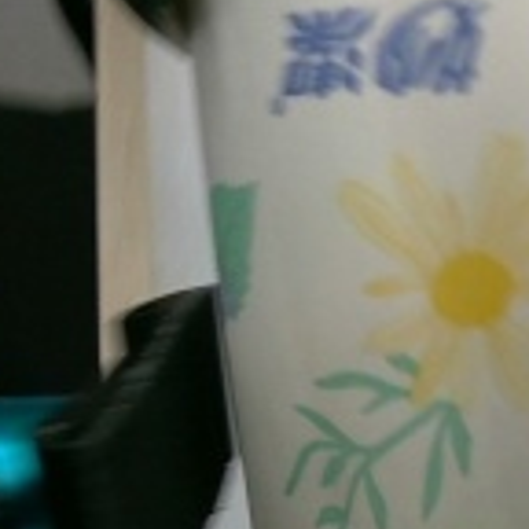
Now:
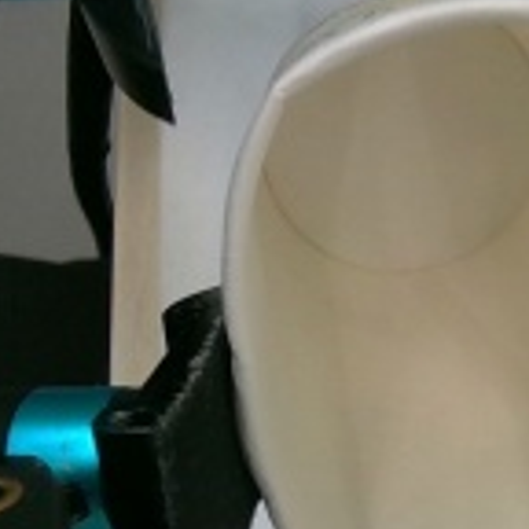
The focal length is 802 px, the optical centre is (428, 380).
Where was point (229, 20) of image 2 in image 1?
out of view
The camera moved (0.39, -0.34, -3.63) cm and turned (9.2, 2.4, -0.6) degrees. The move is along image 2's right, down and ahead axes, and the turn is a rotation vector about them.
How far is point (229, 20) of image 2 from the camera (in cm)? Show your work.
In image 1: out of view, so can't triangulate
Depth by eye ≈ 29.3 cm
